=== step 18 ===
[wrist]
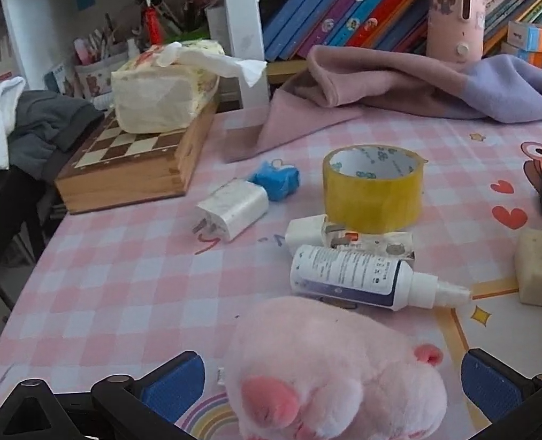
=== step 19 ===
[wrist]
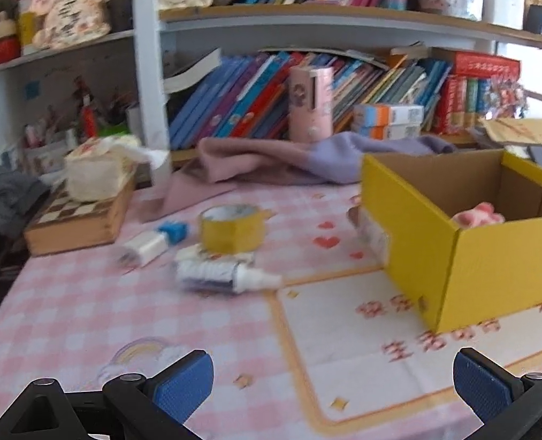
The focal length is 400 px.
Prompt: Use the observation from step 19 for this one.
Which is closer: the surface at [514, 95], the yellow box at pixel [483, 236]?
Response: The yellow box at pixel [483, 236].

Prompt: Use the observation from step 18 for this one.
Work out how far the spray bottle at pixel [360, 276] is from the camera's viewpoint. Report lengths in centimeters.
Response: 24.1 cm.

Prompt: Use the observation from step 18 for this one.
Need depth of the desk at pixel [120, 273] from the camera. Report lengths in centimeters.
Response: 32.0 cm.

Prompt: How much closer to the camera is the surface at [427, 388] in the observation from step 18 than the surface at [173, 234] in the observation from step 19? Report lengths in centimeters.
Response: 38.2 cm.

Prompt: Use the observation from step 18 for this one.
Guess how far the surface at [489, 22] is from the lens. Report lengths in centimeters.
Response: 51.5 cm.

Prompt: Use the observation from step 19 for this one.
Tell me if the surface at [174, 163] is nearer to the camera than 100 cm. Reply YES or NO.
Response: YES.

